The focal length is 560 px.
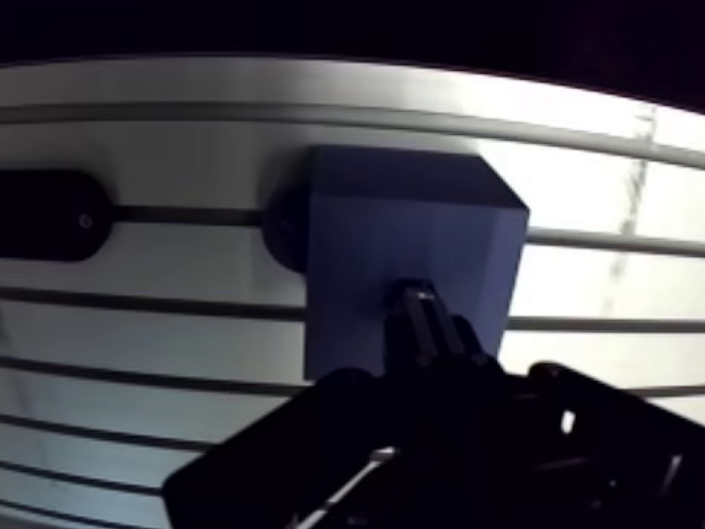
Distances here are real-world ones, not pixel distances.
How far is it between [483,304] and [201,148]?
138mm

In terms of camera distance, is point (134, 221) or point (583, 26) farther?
point (134, 221)

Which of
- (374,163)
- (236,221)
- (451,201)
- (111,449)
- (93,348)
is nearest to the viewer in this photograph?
(451,201)

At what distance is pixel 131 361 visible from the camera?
11.36 inches

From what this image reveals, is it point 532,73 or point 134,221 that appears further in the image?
point 134,221

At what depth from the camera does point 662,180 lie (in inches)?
9.85

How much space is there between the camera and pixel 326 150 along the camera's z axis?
0.750 feet

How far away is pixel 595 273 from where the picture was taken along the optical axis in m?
0.273

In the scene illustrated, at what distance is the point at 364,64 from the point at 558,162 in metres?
0.100

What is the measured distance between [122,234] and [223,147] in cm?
6.8

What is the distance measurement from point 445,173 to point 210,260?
12.1 cm

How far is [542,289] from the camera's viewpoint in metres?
0.275

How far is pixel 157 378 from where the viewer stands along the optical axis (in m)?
0.298

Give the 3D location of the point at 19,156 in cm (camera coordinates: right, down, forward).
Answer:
(-16.2, -5.4, 23.4)

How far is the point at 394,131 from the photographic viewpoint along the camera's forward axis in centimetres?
23.9

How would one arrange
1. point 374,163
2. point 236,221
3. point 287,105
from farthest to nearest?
1. point 236,221
2. point 287,105
3. point 374,163

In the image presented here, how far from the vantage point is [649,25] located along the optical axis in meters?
0.218

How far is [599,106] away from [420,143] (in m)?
0.088

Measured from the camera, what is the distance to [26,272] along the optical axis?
0.860ft

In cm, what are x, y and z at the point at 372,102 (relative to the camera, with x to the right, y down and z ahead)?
(0.9, -6.9, 23.2)

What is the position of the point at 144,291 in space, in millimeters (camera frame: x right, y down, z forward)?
(-105, 14, 269)

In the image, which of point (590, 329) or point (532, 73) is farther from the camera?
point (590, 329)

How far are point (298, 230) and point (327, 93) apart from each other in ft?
0.200
